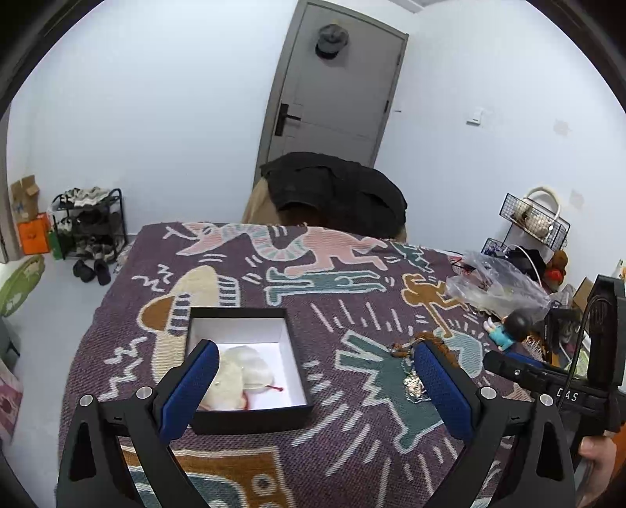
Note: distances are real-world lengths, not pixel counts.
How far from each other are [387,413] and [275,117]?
166.2cm

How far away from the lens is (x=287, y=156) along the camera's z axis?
691mm

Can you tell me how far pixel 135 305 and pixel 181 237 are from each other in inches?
7.69

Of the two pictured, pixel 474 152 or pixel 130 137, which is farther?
pixel 130 137

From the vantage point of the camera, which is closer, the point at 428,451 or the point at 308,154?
the point at 428,451

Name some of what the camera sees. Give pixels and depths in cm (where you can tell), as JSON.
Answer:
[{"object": "black box", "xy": [250, 420], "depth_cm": 16.1}, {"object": "pale pouch", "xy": [243, 371]}]

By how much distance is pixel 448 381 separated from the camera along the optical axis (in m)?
0.078

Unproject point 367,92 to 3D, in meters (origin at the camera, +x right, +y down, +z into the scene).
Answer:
(0.379, -1.309, 1.369)

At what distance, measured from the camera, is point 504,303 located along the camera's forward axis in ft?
1.223

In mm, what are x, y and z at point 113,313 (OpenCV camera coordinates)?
(-262, 54, 229)

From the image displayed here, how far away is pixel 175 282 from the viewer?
325 mm

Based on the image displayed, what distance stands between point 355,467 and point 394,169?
1.676 metres

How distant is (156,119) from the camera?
1.091m

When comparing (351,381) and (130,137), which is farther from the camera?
(130,137)

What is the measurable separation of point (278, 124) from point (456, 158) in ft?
3.696

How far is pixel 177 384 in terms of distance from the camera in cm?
7.3

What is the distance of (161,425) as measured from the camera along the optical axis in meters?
0.055

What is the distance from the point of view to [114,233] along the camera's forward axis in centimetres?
125.7
